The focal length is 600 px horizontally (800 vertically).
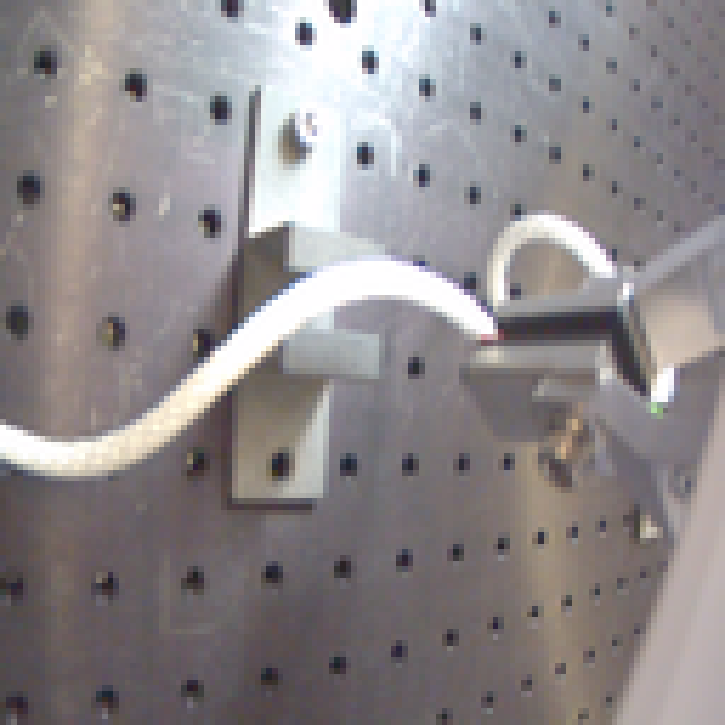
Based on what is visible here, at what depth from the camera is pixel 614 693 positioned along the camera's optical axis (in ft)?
0.963

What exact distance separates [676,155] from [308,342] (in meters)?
0.291

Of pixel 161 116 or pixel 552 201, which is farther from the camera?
pixel 552 201

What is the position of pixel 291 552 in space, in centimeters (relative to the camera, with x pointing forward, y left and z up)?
(17.5, 2.3, -4.2)

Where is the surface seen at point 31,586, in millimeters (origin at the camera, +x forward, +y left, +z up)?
(130, 85, -42)

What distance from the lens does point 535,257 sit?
0.240 metres

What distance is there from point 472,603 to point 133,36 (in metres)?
0.188

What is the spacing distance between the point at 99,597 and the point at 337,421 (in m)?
0.081

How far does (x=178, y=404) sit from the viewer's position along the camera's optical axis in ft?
0.399

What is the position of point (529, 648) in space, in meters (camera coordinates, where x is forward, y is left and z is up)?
(0.245, -0.071, -0.093)

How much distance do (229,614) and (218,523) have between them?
21 mm

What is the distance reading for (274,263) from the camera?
16.4 centimetres

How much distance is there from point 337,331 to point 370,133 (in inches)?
2.58

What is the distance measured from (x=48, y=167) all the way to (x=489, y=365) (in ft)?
0.371

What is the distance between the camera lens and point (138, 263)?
0.147 metres

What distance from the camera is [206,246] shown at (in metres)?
0.158

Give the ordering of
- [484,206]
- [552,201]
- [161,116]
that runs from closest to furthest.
1. [161,116]
2. [484,206]
3. [552,201]

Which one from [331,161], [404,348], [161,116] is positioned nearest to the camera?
[161,116]

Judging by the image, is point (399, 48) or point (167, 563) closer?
point (167, 563)

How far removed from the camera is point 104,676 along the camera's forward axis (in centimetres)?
14.1

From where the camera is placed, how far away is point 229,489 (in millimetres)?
161

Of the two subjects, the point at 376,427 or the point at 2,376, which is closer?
the point at 2,376

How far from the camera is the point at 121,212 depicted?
0.154 metres
